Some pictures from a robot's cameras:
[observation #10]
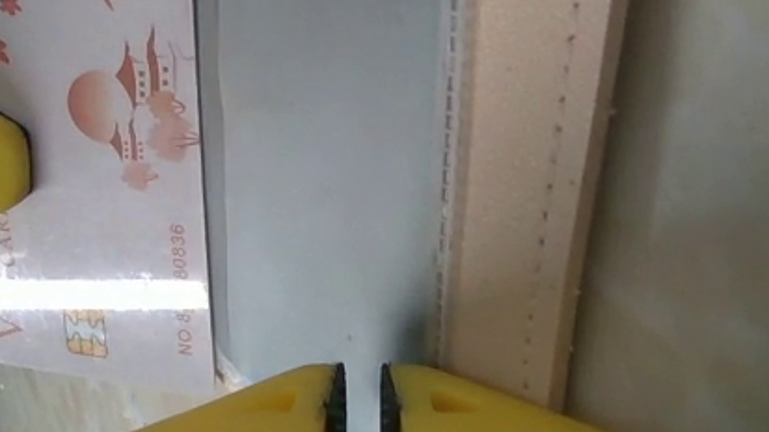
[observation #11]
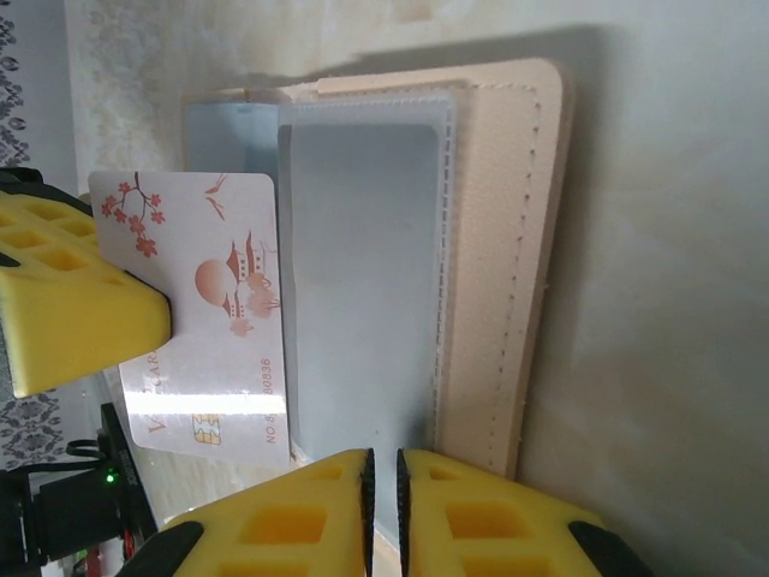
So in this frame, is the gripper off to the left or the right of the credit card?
right
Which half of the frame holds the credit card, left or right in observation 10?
left
